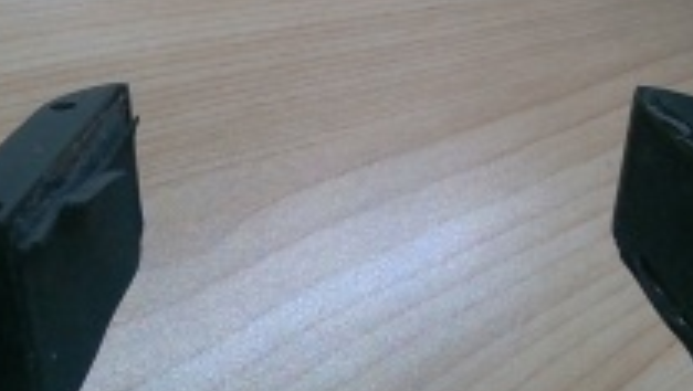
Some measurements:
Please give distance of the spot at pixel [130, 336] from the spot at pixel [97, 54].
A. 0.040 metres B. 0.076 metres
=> B
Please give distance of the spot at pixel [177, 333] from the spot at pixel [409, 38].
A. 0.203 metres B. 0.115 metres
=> B
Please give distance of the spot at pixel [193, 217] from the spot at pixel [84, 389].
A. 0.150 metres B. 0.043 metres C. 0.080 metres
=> B
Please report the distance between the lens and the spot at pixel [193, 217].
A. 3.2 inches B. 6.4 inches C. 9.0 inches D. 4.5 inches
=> B
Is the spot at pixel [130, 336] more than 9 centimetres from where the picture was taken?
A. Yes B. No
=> A
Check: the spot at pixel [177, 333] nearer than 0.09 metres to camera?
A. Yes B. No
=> B
